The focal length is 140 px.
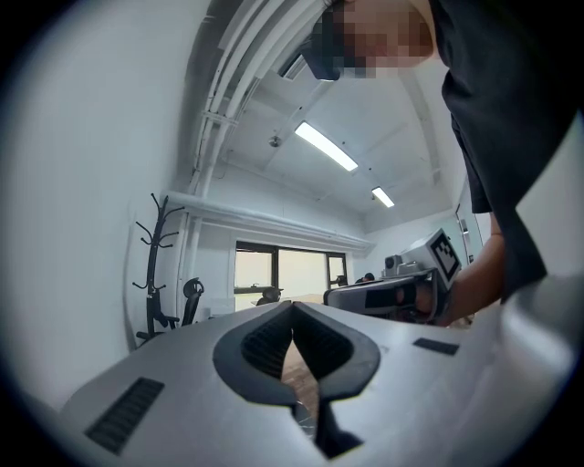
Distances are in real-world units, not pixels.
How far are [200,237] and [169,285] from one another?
829 mm

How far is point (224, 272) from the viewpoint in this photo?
80.94 inches

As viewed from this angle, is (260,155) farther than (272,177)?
No

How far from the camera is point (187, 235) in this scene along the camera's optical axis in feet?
5.42

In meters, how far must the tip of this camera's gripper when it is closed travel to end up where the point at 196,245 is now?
2.07

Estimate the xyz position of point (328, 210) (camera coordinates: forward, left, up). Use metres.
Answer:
(3.833, -1.080, 0.693)

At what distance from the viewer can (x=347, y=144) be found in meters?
2.27

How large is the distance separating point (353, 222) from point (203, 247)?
4539 millimetres

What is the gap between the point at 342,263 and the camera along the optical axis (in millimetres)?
4165

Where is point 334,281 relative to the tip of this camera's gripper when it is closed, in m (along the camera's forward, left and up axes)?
(3.656, -1.240, -1.313)

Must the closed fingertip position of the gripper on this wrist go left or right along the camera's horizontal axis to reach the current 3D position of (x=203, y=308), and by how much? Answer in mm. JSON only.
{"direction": "left", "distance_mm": 1315}

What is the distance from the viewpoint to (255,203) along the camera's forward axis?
2.45 m

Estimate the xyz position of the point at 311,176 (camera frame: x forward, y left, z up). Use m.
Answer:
(3.079, -0.479, 1.367)

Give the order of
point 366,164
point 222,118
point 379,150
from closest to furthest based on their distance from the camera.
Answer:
point 222,118
point 379,150
point 366,164

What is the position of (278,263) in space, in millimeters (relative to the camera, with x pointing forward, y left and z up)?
(2955, 274, -632)

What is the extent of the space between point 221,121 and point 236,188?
47.40 inches

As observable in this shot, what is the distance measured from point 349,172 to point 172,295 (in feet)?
13.06

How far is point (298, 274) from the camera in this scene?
3209 millimetres

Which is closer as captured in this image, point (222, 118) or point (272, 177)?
point (222, 118)

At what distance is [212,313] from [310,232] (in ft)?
7.17

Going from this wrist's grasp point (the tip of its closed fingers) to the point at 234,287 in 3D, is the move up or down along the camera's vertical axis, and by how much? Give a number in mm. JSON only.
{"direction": "down", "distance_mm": 830}

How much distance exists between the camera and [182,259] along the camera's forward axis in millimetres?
1527

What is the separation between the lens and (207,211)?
171.5 cm

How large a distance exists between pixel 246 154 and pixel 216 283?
94.69 inches

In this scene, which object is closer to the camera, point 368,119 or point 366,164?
point 368,119

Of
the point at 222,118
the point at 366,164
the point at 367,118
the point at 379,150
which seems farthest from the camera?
the point at 366,164

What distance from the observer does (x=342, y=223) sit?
412.4cm
